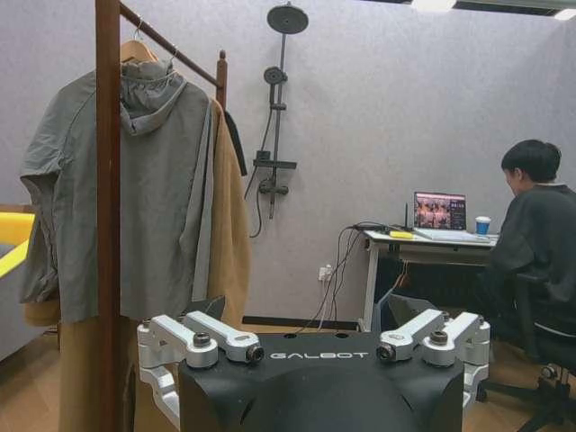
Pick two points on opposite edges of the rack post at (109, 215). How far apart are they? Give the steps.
True span ~ 4.7 cm
Opposite edges: (98, 216), (119, 215)
Apparent span = sqrt((119 - 98)**2 + (216 - 215)**2) = 21 px
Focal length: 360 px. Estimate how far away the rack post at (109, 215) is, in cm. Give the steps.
Distance = focal length * true span / apparent span = 360 * 4.7 / 21 = 80.6 cm
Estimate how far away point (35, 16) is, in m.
2.202
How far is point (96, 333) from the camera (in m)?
0.949
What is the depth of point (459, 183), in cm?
237.8
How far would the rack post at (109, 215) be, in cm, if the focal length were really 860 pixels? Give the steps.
Distance = focal length * true span / apparent span = 860 * 4.7 / 21 = 192.5 cm
